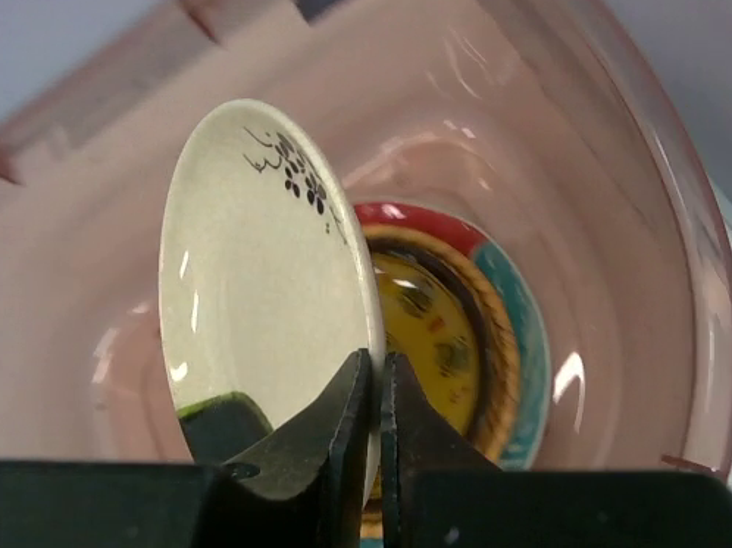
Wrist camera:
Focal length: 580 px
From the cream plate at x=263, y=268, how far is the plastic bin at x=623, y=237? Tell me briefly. Estimated: 21.6 cm.
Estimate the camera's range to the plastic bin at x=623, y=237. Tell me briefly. 32.7 cm, roughly.
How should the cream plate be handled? Grip it firmly but gently by the rim and lower it slowly so it doesn't chip or knock other dishes.
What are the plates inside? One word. Bin
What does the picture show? A dark gripper holds a cream plate with a dark floral design by its edge, above a colourful patterned plate in a translucent pinkish container.
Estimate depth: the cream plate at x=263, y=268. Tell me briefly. The camera is 22.4 cm from the cream plate at x=263, y=268.
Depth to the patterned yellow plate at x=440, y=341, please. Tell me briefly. It's 31.6 cm away.
